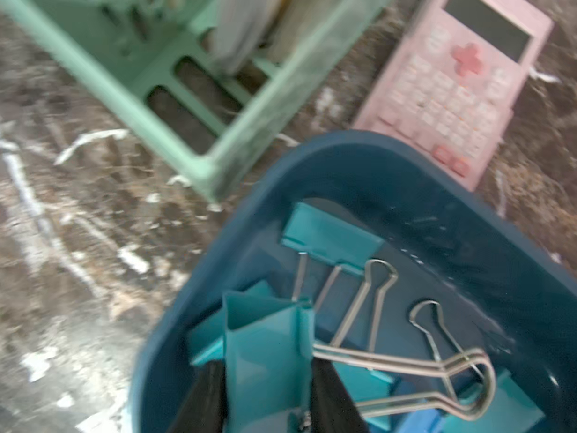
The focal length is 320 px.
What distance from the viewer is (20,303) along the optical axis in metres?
0.163

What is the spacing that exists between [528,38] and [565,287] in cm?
15.5

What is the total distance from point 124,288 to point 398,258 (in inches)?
6.40

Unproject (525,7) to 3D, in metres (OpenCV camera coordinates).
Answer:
(0.154, -0.128, 0.213)

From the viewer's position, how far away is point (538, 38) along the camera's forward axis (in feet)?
0.700

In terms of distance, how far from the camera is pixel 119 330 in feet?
0.566

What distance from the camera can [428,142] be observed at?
192mm

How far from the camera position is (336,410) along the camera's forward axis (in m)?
0.075

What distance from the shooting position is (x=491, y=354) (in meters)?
0.208

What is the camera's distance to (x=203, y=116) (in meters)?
0.181

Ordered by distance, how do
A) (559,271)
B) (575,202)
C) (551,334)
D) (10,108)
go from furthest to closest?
1. (575,202)
2. (551,334)
3. (10,108)
4. (559,271)

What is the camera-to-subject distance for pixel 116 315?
0.566ft

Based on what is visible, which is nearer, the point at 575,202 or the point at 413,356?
the point at 413,356

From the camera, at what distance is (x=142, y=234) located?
177 mm

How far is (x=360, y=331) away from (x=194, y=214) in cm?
11.7

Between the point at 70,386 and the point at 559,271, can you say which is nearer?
the point at 559,271

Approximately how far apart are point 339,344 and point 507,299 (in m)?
0.096

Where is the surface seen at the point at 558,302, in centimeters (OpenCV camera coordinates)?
(12.3, 3.6, 15.8)

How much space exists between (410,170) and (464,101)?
91 mm

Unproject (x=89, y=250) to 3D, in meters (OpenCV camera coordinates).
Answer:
(-0.113, 0.018, 0.171)

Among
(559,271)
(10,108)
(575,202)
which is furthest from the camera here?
(575,202)

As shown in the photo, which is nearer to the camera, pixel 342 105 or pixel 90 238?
pixel 90 238

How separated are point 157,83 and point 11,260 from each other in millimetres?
123
